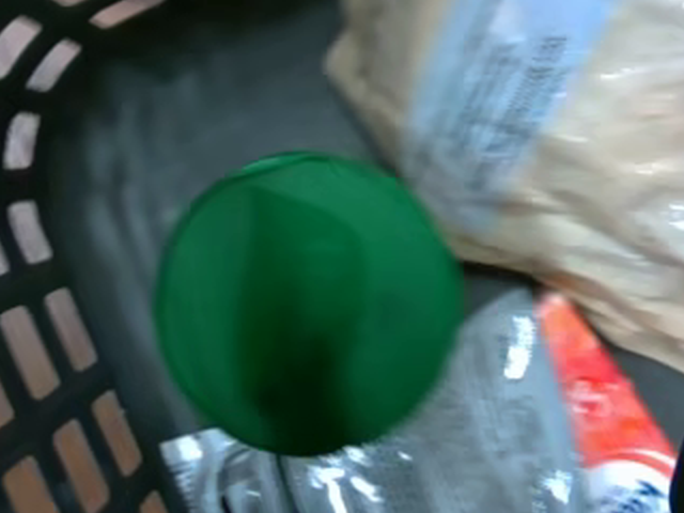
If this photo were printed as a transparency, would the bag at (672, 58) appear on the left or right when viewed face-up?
right

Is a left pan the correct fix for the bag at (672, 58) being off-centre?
no

